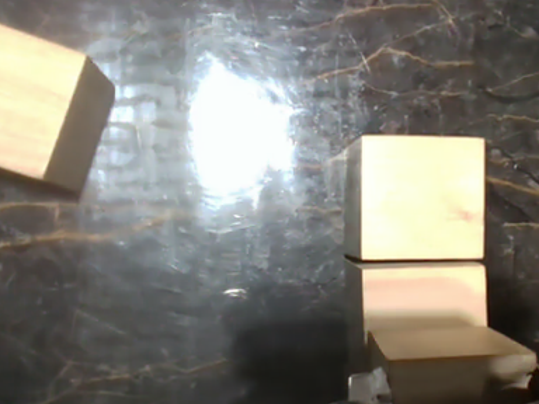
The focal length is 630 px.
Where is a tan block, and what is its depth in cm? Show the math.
Position in the image: (441, 362)
Edge pixels: (384, 370), (536, 364)
Size in pixels = √((536 - 384)² + (370 - 364)²) = 152 px
Actual size ≈ 4.4 cm
Distance = focal length × actual size / size in pixels = 630 × 4.4 / 152 = 18.2 cm
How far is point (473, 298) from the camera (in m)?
0.25
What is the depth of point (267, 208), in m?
0.29
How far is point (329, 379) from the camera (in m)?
0.29
